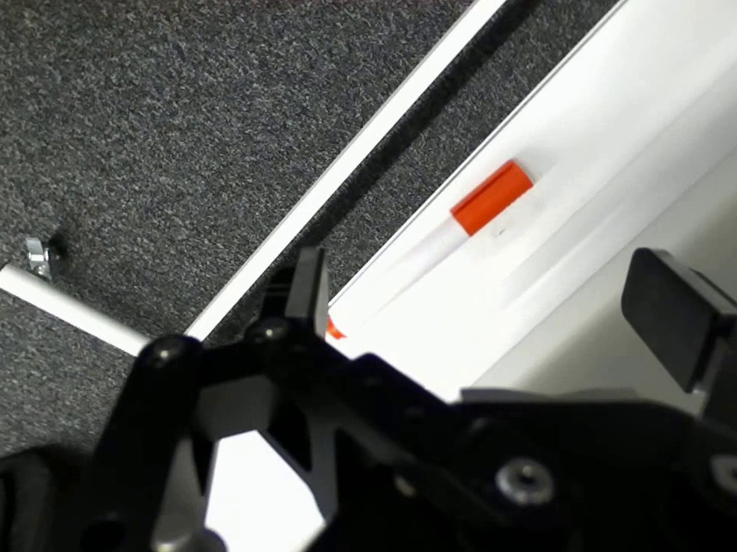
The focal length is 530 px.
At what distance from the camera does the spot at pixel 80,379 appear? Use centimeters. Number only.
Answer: 106
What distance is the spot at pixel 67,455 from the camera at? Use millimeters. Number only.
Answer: 1135
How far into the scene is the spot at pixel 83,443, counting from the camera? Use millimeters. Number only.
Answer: 1127
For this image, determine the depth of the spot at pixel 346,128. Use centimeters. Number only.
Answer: 90
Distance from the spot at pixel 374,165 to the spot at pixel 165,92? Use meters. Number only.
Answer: 0.36
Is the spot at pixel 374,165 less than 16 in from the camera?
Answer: no
